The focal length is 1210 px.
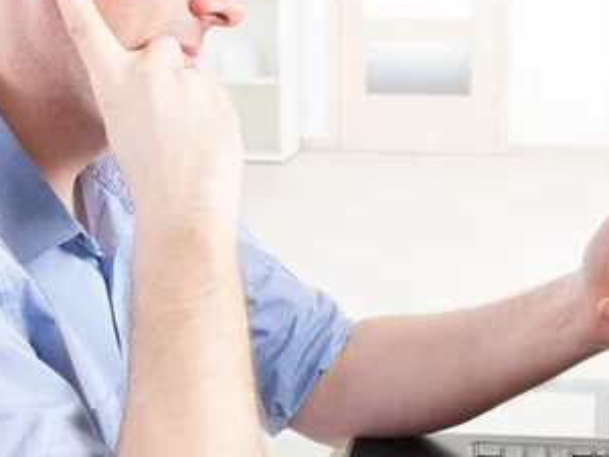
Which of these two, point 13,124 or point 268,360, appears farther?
point 268,360

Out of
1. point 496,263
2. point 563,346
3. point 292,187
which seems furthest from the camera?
point 292,187

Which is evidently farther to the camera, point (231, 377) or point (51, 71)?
point (51, 71)

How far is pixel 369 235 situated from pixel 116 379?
3691 millimetres

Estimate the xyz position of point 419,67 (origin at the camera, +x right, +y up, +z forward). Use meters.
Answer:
(0.63, 0.88, 6.61)

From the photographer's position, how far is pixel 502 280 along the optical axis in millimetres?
4095

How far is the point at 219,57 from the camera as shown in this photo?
6396 mm

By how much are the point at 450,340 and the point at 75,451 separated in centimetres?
54

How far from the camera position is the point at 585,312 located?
47.0 inches

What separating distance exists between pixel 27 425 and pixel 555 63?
595 cm

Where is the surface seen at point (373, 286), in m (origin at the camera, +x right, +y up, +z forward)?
(0.23, -0.19, 4.03)

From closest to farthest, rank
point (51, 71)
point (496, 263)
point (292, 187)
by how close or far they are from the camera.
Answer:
point (51, 71)
point (496, 263)
point (292, 187)

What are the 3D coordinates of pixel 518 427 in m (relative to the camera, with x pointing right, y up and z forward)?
(0.48, -0.45, 2.72)

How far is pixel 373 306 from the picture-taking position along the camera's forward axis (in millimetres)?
3799

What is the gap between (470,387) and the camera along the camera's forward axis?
47.4 inches

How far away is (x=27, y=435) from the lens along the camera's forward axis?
76cm

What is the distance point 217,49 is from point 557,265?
277cm

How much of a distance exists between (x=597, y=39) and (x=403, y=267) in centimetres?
265

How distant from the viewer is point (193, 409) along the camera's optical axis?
2.59 feet

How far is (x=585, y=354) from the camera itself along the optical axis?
1201 millimetres

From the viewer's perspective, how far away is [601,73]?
6.37 metres

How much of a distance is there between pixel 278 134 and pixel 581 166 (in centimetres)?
160

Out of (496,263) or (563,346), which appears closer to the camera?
(563,346)
